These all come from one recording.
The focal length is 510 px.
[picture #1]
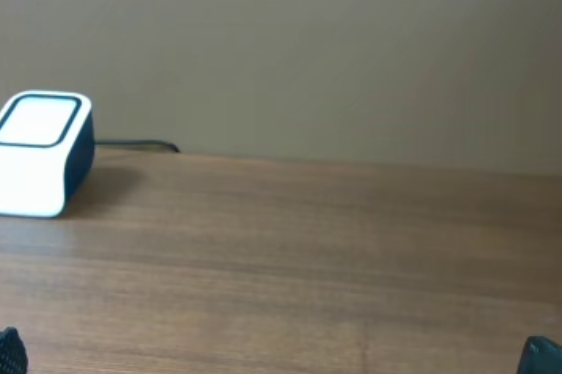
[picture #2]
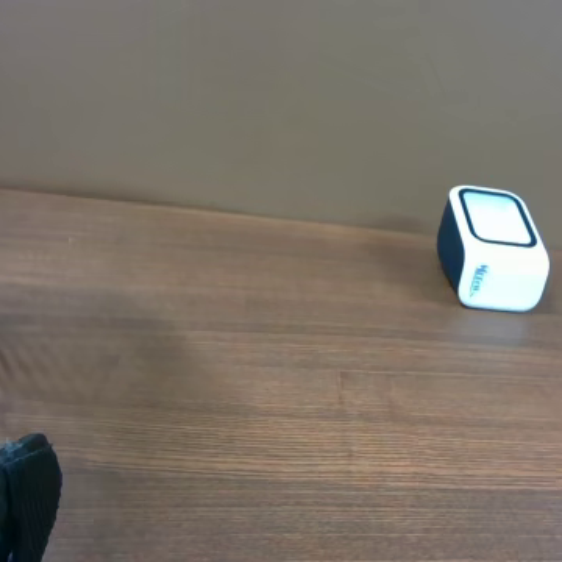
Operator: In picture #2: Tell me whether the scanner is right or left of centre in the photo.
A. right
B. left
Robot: A
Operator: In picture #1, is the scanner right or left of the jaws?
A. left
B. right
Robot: A
